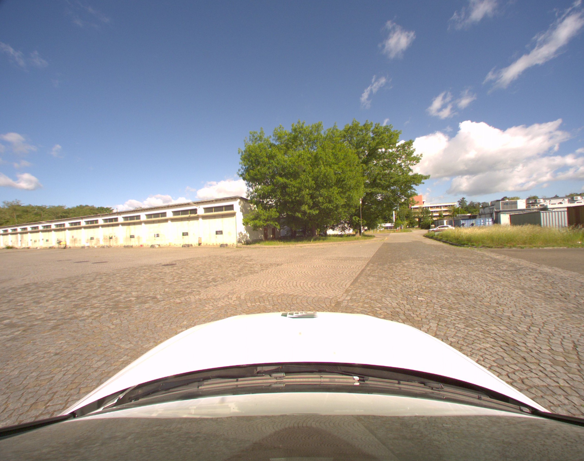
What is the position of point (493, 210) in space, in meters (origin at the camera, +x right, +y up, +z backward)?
(38.20, 3.63, -42.33)

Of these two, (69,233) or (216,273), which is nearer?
(216,273)

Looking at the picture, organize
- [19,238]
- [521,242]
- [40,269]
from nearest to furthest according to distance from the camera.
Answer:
[40,269] → [521,242] → [19,238]

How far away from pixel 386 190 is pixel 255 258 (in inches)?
1029

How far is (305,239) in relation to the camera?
86.1 feet

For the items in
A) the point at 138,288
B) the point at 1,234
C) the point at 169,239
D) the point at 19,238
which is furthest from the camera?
the point at 1,234

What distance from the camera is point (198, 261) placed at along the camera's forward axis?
41.4 ft

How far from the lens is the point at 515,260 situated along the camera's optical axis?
29.8ft

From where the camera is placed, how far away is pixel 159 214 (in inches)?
1235

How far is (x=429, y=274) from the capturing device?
22.0ft

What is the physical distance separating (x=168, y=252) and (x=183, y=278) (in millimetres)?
15563

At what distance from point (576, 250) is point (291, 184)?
17.9 m

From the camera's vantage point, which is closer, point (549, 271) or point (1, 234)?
point (549, 271)

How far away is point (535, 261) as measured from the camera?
28.3 ft

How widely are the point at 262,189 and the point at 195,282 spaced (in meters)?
16.4

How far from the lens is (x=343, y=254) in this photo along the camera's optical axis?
1274cm

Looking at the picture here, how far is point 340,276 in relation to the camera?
6.99 m

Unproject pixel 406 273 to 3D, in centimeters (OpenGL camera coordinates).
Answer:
(346, -138, -685)

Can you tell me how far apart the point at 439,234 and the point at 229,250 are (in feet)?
87.2

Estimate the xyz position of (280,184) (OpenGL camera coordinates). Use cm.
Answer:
(-164, 474, -2360)

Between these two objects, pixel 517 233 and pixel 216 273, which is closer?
pixel 216 273

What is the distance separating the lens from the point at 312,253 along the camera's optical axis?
1445 centimetres

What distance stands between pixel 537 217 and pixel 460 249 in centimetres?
1586
